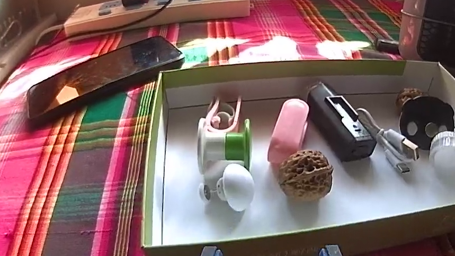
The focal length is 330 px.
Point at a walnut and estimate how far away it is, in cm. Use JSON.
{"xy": [306, 171], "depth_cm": 17.6}
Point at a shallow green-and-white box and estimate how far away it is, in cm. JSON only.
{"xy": [374, 208], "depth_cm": 19.2}
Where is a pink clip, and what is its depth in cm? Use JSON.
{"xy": [288, 133], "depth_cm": 19.9}
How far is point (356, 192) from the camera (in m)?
0.199
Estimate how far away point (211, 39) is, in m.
0.336
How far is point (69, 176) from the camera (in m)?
0.201
